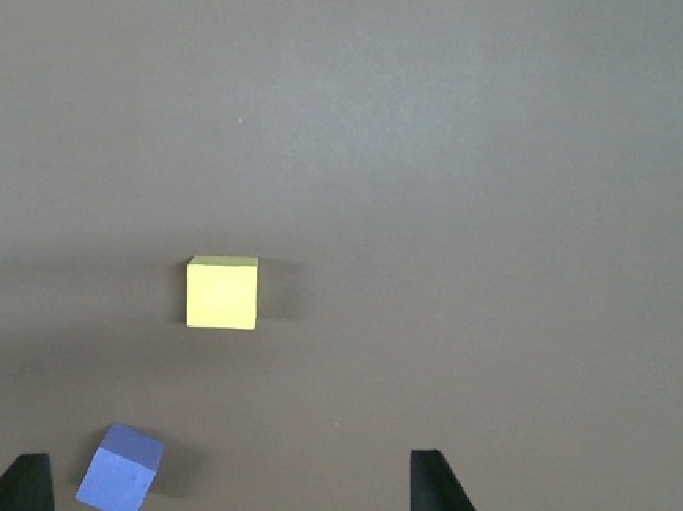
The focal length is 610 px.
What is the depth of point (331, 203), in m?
0.608
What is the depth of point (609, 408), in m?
0.633
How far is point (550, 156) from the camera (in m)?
0.602
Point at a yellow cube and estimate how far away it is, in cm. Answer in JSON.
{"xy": [222, 282], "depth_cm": 55.9}
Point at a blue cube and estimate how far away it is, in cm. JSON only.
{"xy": [123, 464], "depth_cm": 57.7}
